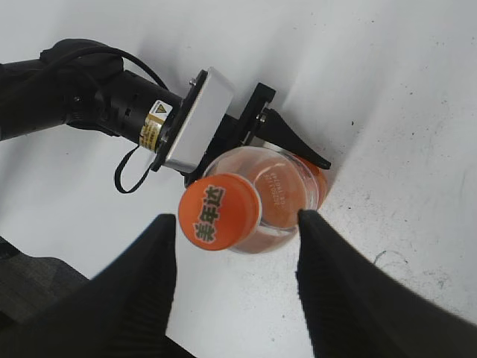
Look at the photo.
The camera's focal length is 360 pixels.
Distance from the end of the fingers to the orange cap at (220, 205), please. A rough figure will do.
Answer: roughly 0.02 metres
